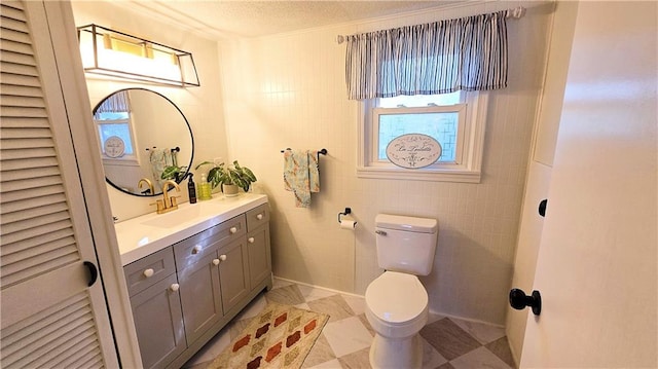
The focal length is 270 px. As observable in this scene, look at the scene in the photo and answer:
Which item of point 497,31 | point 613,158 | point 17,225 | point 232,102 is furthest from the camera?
point 232,102

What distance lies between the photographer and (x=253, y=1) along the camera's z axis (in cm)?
157

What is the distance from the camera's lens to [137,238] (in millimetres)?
1404

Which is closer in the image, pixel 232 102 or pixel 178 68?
pixel 178 68

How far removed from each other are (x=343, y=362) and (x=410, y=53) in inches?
80.1

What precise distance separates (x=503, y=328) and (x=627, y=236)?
6.38ft

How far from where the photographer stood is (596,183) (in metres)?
0.49

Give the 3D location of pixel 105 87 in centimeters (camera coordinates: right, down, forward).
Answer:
(-132, -57, 157)

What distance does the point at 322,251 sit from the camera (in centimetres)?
236

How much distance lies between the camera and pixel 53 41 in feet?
2.35

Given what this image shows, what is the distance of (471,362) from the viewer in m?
1.65

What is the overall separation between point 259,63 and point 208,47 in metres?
0.45

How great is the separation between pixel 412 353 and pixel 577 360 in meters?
1.32

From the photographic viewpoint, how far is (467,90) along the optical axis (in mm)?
1685

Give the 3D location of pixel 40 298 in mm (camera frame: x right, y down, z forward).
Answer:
(-785, 311, 724)

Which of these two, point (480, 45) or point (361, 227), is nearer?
point (480, 45)

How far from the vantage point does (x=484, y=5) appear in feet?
5.29

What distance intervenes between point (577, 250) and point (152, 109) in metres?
2.25

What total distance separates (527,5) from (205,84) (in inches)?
89.7

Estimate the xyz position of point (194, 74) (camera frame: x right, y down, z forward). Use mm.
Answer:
(-1057, -866, 2096)

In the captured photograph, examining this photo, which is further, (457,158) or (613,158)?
(457,158)

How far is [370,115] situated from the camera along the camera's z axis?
203 cm

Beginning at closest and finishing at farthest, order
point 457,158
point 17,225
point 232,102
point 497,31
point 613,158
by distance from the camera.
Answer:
1. point 613,158
2. point 17,225
3. point 497,31
4. point 457,158
5. point 232,102
